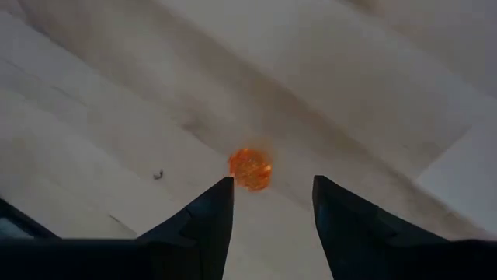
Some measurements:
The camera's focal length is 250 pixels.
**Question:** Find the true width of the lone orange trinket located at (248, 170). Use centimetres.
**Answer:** Best guess: 2.3 centimetres.

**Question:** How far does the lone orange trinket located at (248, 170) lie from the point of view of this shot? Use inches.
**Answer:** Its depth is about 5.3 inches.

